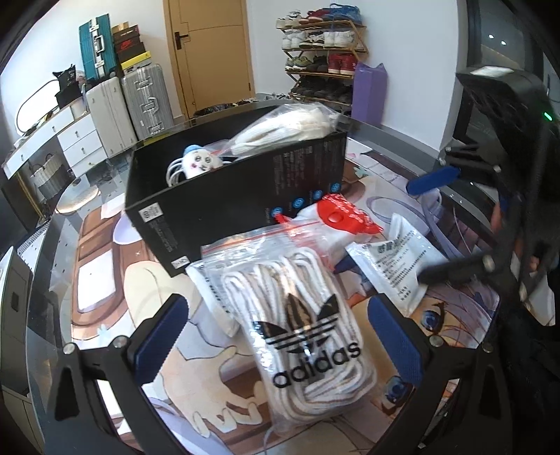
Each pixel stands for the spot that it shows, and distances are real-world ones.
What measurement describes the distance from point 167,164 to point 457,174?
0.297 m

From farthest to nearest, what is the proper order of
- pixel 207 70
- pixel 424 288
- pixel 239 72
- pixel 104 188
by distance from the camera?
pixel 239 72, pixel 207 70, pixel 104 188, pixel 424 288

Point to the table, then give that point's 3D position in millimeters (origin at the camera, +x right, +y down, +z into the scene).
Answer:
(104,315), at (-150, 71, 130)

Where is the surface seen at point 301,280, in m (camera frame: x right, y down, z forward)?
(0.012, 0.025, 0.111)

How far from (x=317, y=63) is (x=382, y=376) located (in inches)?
70.82

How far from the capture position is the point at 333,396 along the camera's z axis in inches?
3.13

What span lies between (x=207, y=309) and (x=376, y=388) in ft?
0.411

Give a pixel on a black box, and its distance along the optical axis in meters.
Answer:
[237,196], 0.144 meters

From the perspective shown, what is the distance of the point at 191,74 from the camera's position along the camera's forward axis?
1.659 m

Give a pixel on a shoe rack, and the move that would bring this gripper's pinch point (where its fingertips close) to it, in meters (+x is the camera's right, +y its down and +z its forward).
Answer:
[322, 52], offset (0.341, -1.438, 1.079)

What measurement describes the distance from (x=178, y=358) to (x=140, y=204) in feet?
0.333

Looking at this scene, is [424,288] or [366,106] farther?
[366,106]

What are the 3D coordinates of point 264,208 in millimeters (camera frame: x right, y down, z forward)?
(-11, -19, 165)

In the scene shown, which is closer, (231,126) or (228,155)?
(228,155)

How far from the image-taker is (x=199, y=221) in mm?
139

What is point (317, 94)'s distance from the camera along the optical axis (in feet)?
4.586

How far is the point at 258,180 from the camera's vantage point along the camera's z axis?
14.5 cm

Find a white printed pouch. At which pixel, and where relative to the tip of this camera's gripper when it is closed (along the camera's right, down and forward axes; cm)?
(403, 259), offset (9.0, -1.6, 0.5)

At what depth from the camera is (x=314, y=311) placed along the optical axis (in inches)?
4.05

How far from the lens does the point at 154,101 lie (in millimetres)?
1256

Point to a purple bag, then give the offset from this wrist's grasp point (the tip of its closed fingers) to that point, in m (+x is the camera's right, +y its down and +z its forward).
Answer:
(368, 94), offset (0.569, -0.916, 0.947)

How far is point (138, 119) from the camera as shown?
126.9 cm

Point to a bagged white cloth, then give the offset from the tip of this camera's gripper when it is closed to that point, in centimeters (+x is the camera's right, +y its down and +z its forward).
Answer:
(284, 129), offset (0.4, -10.8, 1.0)
